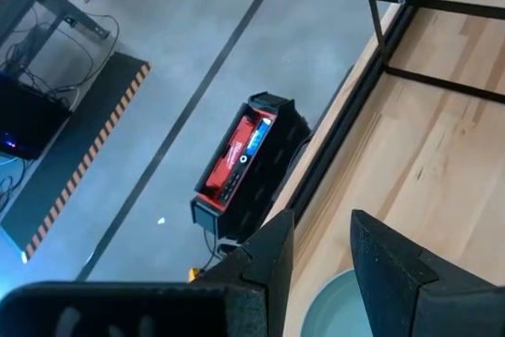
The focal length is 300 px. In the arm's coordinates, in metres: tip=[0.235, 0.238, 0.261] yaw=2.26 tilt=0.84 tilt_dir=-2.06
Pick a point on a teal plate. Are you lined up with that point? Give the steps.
Teal plate: pixel (337, 315)
Going straight down, the gripper lands at: (402, 276)
Gap right in the picture ≈ -0.078 m
Gap up in the picture ≈ -0.039 m
Picture right, in the arm's axes = (cos(yaw), sin(yaw)) = (cos(2.26), sin(2.26)) = (-0.636, 0.772)
Picture up, in the arm's axes = (-sin(yaw), cos(yaw)) = (-0.772, -0.636)
Move = gap right · picture right + gap up · picture up = -0.078 · (-0.636, 0.772) + (-0.039) · (-0.772, -0.636) = (0.080, -0.035) m
New position = tip + move = (0.235, 0.238) + (0.080, -0.035) = (0.315, 0.203) m
Distance to move = √(0.080² + (-0.035)²) = 0.087 m
Lined up (within 0.02 m)? 0.087 ≥ 0.02, so no
